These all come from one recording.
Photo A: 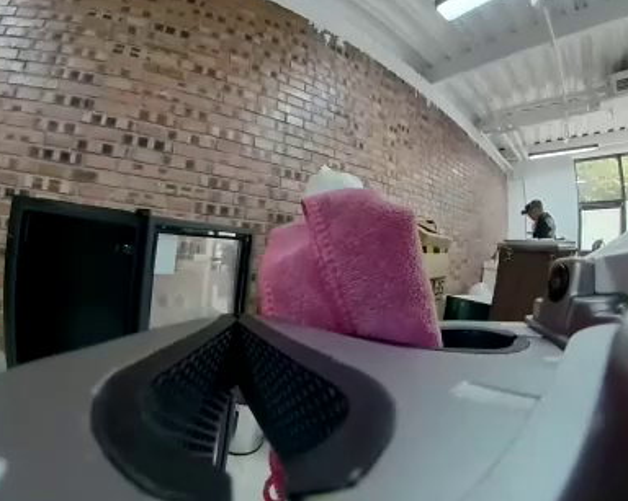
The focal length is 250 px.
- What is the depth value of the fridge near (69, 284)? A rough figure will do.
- 46 cm
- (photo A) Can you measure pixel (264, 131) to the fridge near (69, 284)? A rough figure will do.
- 102 cm
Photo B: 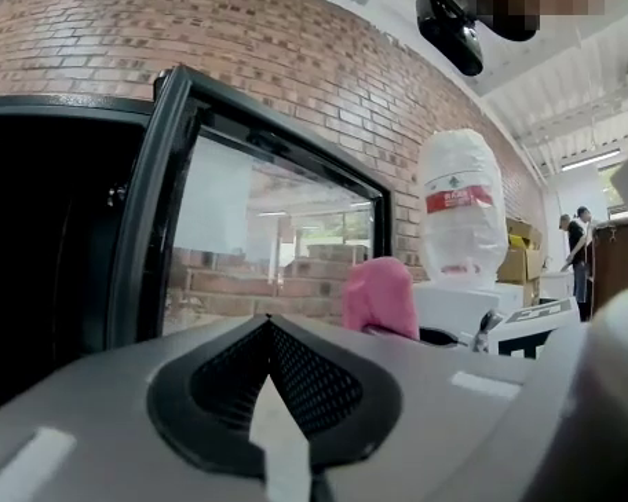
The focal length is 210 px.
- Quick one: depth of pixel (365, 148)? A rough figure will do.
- 76 cm
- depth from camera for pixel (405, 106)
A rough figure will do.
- 93 cm
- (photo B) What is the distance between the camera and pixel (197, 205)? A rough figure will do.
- 16 cm
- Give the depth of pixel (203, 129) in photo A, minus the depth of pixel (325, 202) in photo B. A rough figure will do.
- 59 cm
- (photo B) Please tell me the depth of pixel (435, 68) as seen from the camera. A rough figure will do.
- 120 cm
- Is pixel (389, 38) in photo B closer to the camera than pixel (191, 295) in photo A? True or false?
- False
